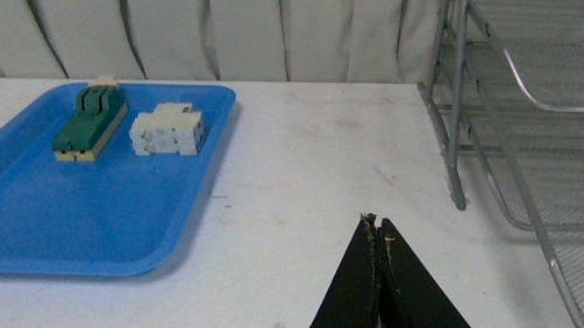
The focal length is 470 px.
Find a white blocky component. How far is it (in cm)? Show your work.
Location: (169, 130)
Edge pixels: (130, 129), (204, 129)
Size in the image = 204 - 130 = 74 px
Actual size ≈ 8.5 cm
Depth = focal length · actual size / size in the image = 470 · 8.5 / 74 = 54.0 cm
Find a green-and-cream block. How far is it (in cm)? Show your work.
Location: (87, 126)
Edge pixels: (64, 161), (115, 85)
Size in the image = √((115 - 64)² + (161 - 85)²) = 92 px
Actual size ≈ 12.0 cm
Depth = focal length · actual size / size in the image = 470 · 12.0 / 92 = 61.3 cm
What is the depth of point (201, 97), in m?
0.658
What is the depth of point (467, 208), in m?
0.490
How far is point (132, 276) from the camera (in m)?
0.381
